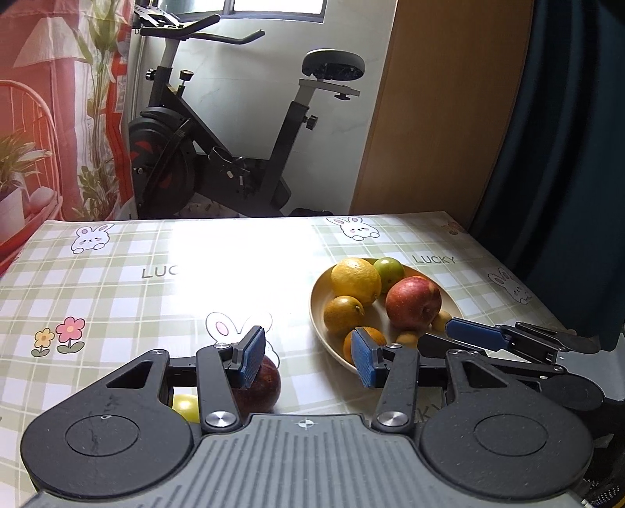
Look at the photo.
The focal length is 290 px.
How far into the scene is the green checked cloth @ (118, 292), counting from the camera? Tell me briefly. 31 centimetres, roughly.
Could you estimate how far the wooden panel @ (441, 117) is from the camera? Tell me briefly. It's 53 centimetres away.
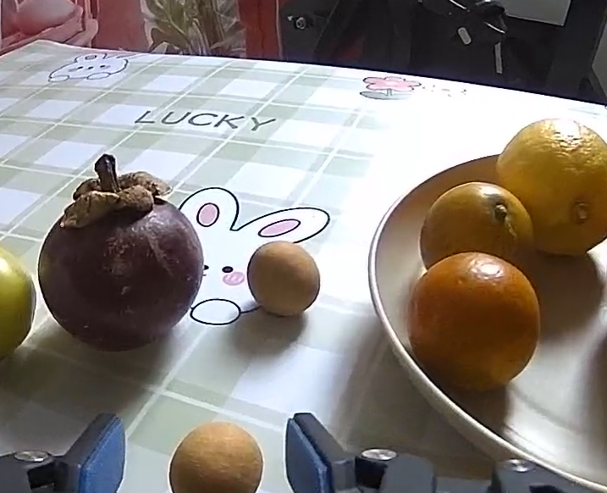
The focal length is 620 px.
How far into the scene is the purple mangosteen @ (122, 277), counting from the camera? Tell me briefly. 20 centimetres, roughly.
Could you estimate how far the small brown longan @ (284, 279) is from the camera? Tell me briefly. It's 23 centimetres away.
